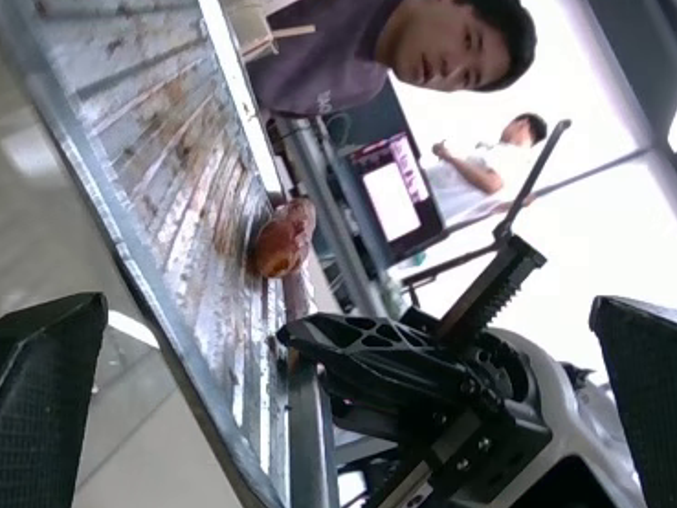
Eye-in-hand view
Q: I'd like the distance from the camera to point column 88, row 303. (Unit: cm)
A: 9.4 cm or so.
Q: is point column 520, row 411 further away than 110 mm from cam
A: yes
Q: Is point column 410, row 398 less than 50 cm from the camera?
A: yes
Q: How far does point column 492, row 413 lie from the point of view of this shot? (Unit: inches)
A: It's about 8.8 in away.
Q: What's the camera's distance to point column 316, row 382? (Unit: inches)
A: 8.1 in.
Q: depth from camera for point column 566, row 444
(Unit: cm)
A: Roughly 23.0 cm from the viewpoint.
